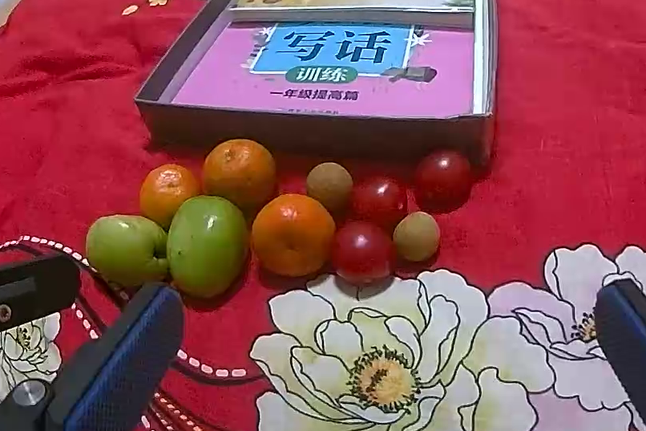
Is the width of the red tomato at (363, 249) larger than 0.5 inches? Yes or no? yes
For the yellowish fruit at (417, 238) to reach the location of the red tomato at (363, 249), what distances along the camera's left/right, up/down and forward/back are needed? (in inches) left by 1 inch / down by 0 inches / back by 0 inches
